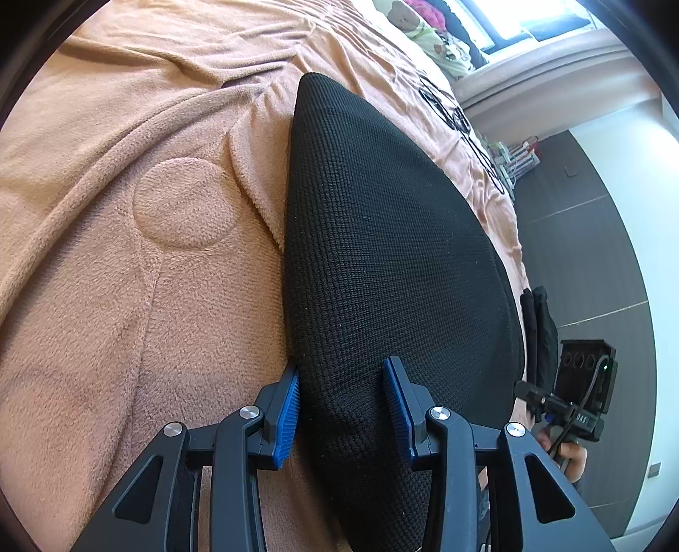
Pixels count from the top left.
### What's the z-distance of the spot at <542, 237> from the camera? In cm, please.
About 124.9 cm

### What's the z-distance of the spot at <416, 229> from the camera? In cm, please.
About 15.8 cm

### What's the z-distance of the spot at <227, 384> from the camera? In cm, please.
About 9.4 cm

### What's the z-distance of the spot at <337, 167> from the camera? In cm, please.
About 12.6 cm

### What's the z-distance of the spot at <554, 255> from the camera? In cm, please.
About 116.8 cm

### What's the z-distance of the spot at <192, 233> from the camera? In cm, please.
About 9.8 cm

